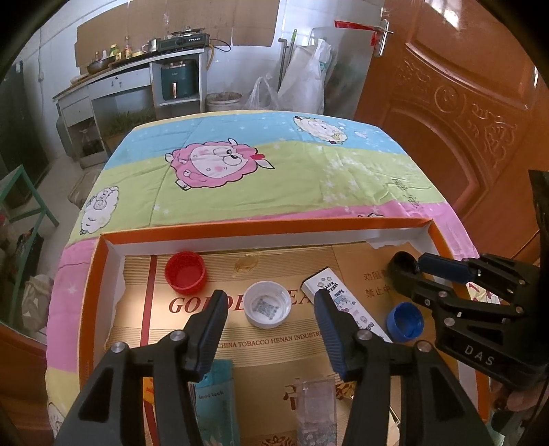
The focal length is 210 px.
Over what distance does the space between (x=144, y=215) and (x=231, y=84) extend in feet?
5.750

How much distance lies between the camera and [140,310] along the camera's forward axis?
4.89 inches

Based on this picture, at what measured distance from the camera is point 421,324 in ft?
0.394

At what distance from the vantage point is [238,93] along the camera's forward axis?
1.440 metres

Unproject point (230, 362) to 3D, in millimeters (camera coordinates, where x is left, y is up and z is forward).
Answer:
(23, -68, 101)

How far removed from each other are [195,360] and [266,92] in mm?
1168

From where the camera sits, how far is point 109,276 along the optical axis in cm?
12.4

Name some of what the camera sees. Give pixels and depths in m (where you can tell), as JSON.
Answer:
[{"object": "sheep-patterned cloth", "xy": [275, 178], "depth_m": 0.225}, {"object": "long Hello Kitty box", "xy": [347, 302], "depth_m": 0.132}, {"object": "orange tray", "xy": [261, 229], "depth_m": 0.148}, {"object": "clear plastic box", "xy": [316, 408]}, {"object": "blue cap", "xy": [404, 321], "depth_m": 0.129}, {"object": "teal packet", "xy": [216, 401], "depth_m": 0.087}]

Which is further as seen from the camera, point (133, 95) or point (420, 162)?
point (133, 95)

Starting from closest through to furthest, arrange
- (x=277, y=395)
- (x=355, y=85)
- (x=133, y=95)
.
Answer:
(x=277, y=395) → (x=355, y=85) → (x=133, y=95)

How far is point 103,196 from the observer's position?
188 mm

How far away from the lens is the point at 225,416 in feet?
0.273

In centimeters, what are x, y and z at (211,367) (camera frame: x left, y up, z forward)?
(3.3, -7.0, 9.7)

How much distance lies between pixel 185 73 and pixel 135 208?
141.3 cm

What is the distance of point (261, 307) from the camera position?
0.438 ft

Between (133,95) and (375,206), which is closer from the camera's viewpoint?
(375,206)

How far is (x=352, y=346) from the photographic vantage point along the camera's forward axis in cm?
7.2

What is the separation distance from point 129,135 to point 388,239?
0.429 m
